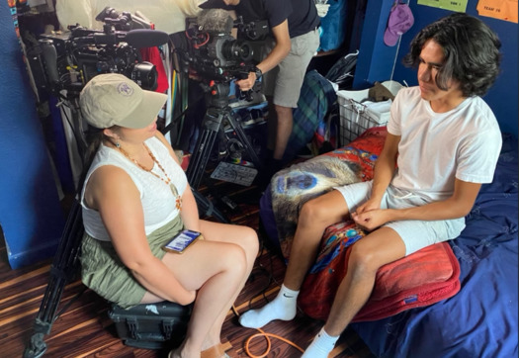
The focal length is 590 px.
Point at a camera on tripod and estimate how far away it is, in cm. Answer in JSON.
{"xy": [96, 53], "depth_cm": 233.1}
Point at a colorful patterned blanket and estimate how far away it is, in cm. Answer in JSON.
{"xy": [339, 237], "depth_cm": 236.1}
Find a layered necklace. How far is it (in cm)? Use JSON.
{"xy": [158, 176], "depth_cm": 213.4}
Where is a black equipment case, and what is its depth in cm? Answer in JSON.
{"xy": [151, 324], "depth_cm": 227.1}
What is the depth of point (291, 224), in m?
2.62
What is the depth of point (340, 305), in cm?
219.6
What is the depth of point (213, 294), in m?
2.16
